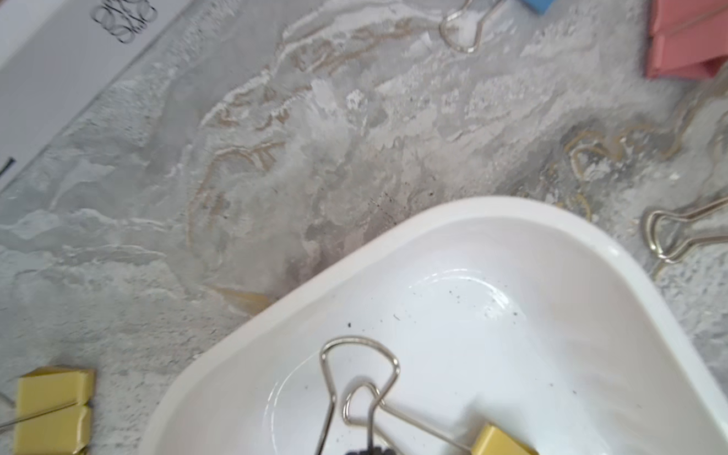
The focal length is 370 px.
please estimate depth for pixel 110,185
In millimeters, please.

180 mm.

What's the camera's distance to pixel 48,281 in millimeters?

179 mm.

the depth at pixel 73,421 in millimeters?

163 mm.

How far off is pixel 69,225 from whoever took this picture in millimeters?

180 mm.

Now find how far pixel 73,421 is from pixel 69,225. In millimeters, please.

85 mm.

